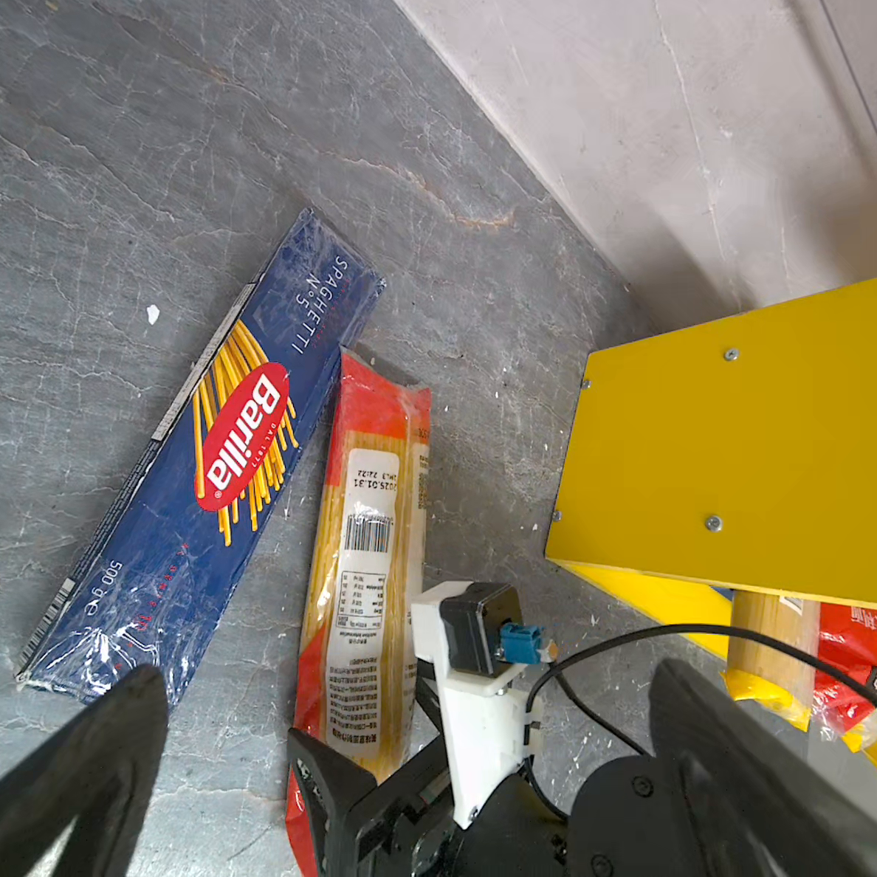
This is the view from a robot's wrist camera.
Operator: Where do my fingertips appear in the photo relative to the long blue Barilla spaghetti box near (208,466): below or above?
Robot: Below.
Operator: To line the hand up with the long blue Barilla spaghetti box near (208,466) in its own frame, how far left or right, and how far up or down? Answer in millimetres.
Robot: 101 millimetres to the left, 50 millimetres down.
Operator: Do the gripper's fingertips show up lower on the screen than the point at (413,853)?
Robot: No.
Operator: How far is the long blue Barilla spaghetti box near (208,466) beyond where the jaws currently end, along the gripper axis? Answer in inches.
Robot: ~6.1 inches.
